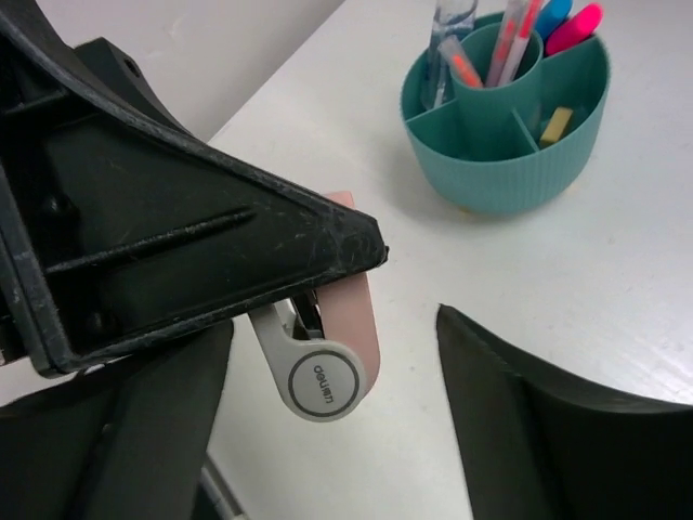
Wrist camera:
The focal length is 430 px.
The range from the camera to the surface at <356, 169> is 0.451 metres.
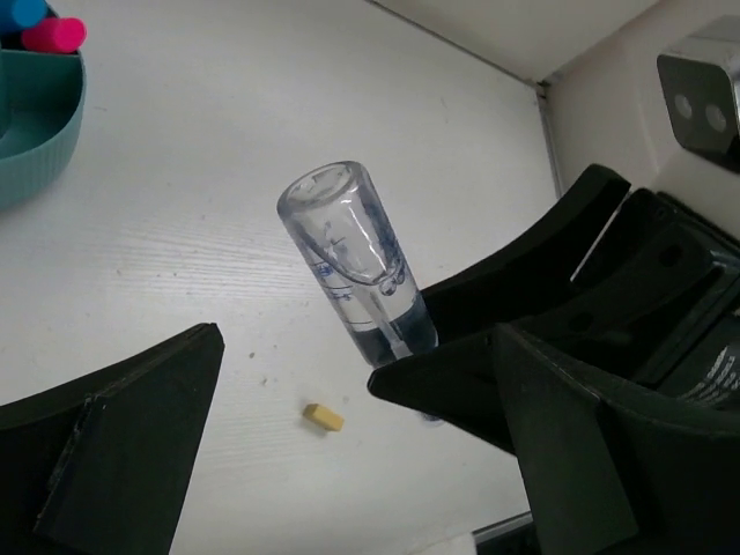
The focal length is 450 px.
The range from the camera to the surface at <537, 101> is 0.851 metres.
